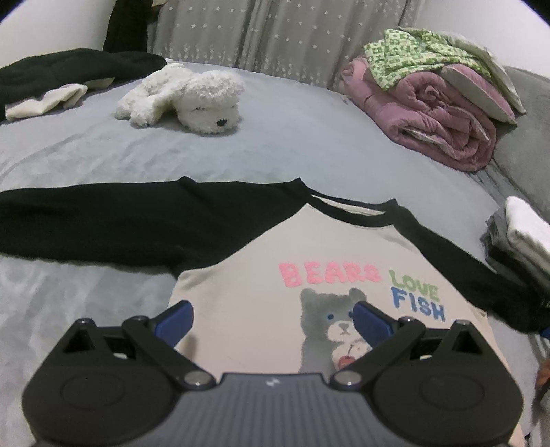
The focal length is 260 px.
grey bed visible? Return a boolean. True
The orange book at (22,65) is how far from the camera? I can't answer that: there isn't an orange book in the photo.
